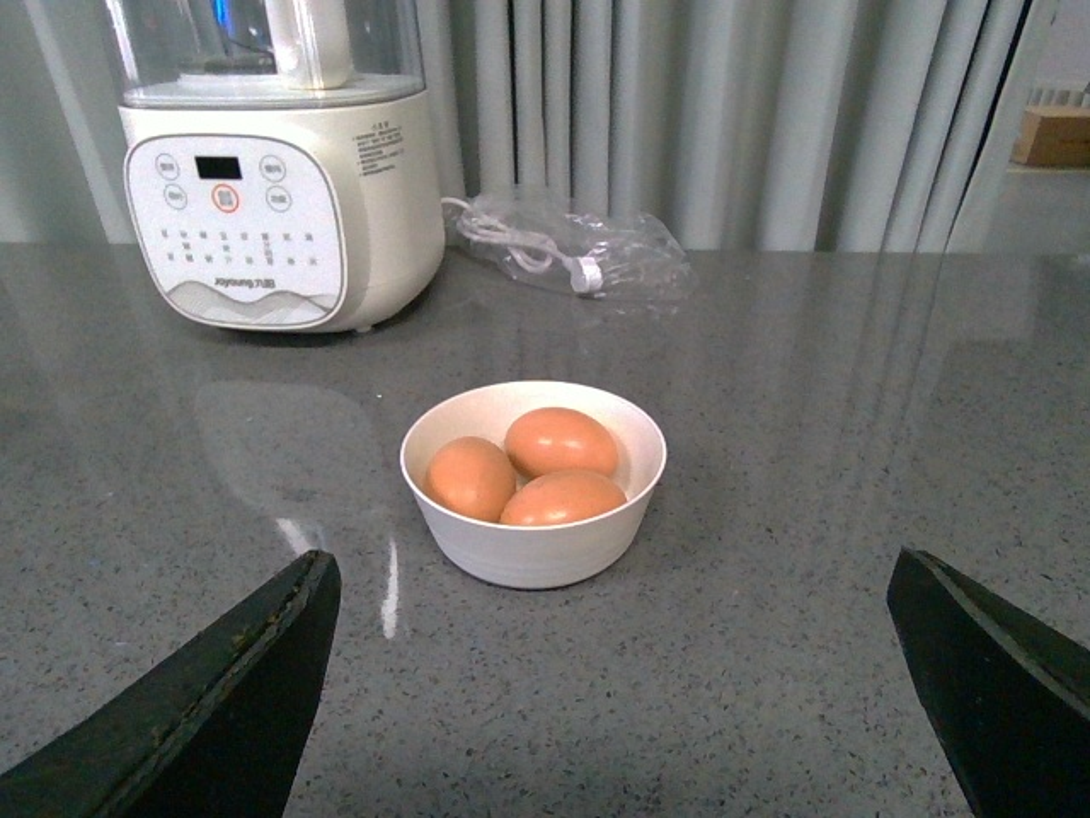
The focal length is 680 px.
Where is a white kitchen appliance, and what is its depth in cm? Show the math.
Position in the image: (281, 179)
Endpoints: (125, 175), (432, 144)
Span in the image = √((432 − 125)² + (175 − 144)²) = 309 px
Physical span ≈ 21.3 cm
Depth = focal length × physical span / span in the image = 680 × 21.3 / 309 = 46.9 cm
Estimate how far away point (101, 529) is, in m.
0.331
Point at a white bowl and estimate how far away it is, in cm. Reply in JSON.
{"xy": [504, 554], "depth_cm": 27.0}
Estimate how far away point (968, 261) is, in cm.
68.4
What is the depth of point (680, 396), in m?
0.442
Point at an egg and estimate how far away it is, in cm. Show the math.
Position in the image: (569, 495)
Endpoints: (504, 506), (618, 487)
Span in the image = √((618 − 504)² + (506 − 487)²) = 116 px
Physical span ≈ 4.9 cm
Depth = focal length × physical span / span in the image = 680 × 4.9 / 116 = 28.7 cm
